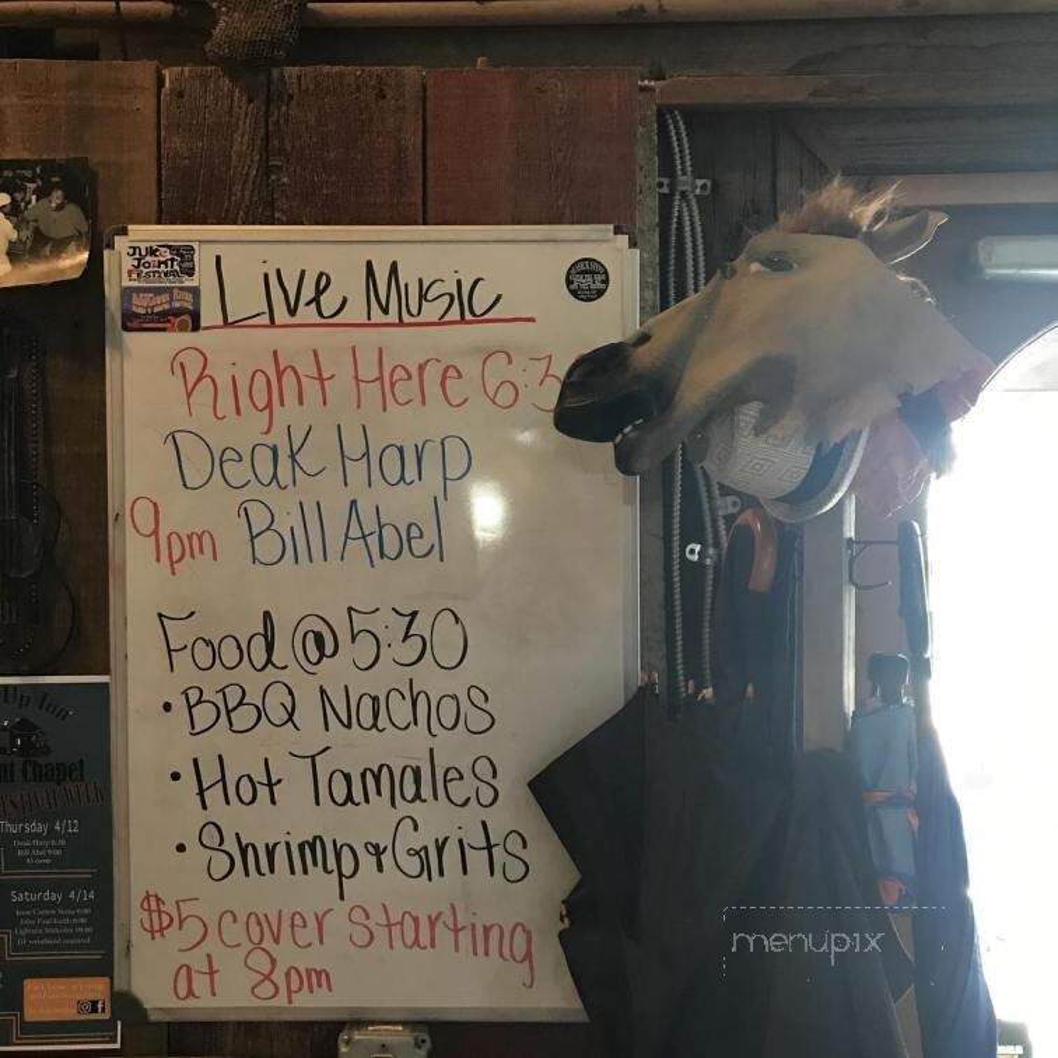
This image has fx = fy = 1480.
> What depth does the camera see the point at <163, 652> at? (in m) Number only.
1.72
> distance the horse head mannequin at pixel <777, 339> and the white dry erase board at pixel <354, 613>
(in m) Number only.
0.60
> 0.7 m — is the white dry erase board at pixel <354, 613> closer than that to the camera? (yes/no)
No.
> what is distance of the horse head mannequin at pixel <777, 339> to the camera
(in m) Number only.
1.42
> Estimate depth: the point at <219, 524>. (in m) Number only.
1.72
> Can you tell how far the point at <346, 757> is from the camera? (in m) Number only.
1.72
> Could you estimate how far the point at <638, 588> is from the camera? (in m) Number only.
1.72
> What's the 3D distance the point at <163, 652> to the point at <638, 588>? (in m) Number only.
0.56
